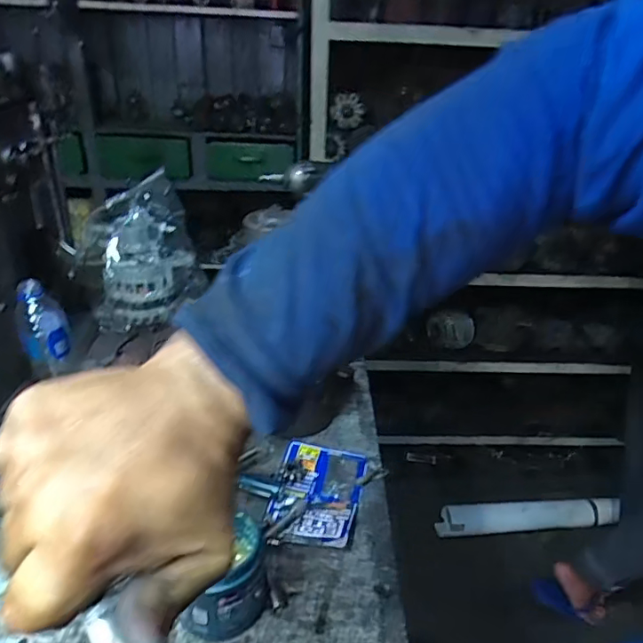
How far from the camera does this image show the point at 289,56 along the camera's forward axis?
144.2 centimetres

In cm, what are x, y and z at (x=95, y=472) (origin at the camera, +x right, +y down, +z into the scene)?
(-8.6, 5.7, 19.6)

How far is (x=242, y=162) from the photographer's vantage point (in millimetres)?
1525

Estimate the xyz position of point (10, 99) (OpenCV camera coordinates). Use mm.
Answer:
(-461, -328, 762)

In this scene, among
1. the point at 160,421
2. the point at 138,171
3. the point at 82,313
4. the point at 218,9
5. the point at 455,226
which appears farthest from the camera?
the point at 138,171

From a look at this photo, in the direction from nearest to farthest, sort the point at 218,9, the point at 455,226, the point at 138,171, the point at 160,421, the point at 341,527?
the point at 160,421 < the point at 455,226 < the point at 341,527 < the point at 218,9 < the point at 138,171

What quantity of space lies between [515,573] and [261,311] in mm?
1602

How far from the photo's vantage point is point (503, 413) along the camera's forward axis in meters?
2.195

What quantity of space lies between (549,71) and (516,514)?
5.494 ft

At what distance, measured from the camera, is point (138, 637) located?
17.8cm

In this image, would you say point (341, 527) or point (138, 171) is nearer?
point (341, 527)

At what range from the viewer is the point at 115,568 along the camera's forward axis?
18.9 cm

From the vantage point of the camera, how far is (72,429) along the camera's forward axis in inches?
8.19

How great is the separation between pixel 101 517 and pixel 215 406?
65 millimetres

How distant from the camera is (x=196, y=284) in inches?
38.02

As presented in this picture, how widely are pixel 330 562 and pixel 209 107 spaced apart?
1399mm

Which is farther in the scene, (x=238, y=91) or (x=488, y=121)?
(x=238, y=91)

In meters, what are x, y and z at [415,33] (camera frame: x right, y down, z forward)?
(0.216, -0.664, 1.180)

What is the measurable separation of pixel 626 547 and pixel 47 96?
2.082 m

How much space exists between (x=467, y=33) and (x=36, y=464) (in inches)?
50.55

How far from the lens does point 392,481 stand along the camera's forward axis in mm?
1778

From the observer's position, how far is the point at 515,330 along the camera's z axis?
1.705 m

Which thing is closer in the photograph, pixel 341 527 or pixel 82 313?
pixel 341 527
